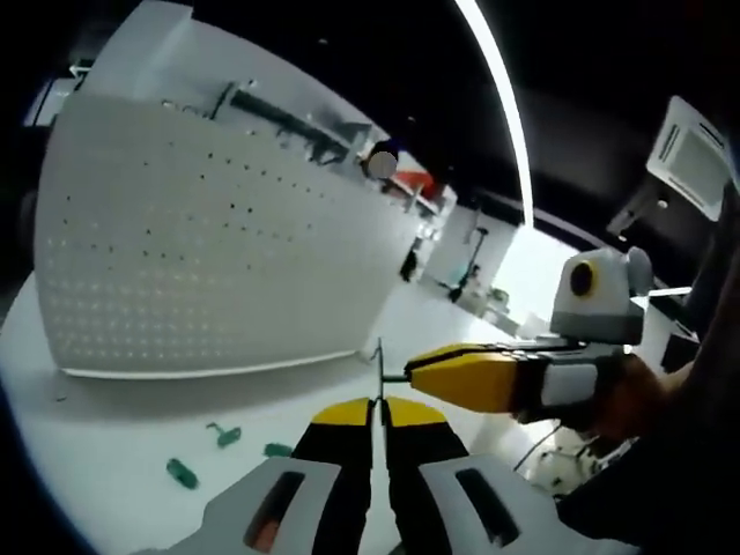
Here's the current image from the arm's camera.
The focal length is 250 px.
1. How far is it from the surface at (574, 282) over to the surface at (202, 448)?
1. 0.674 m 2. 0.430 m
2
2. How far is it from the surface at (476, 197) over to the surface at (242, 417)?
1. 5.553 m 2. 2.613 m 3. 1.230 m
1
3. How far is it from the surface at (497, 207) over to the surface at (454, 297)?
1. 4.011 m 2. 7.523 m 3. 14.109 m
1
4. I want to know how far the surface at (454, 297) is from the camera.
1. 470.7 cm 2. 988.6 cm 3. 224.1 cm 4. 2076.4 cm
3
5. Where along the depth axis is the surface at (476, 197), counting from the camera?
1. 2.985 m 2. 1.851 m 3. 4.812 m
3
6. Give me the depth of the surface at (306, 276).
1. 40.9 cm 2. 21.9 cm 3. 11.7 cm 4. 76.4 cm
1
